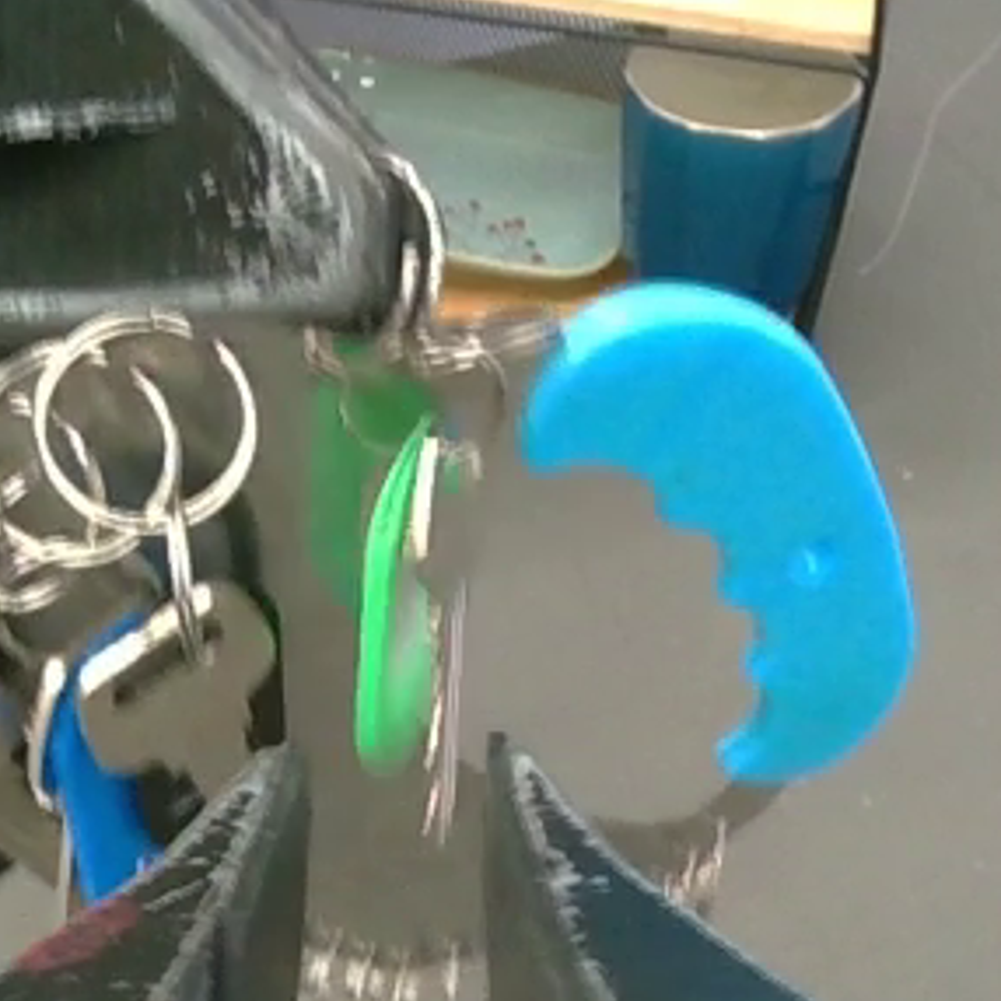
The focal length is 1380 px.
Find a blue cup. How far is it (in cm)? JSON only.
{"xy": [736, 141], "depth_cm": 46.6}
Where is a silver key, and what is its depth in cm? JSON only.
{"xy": [162, 708], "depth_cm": 14.8}
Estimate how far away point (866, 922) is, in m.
0.42
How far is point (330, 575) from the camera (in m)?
0.15
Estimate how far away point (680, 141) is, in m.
0.47
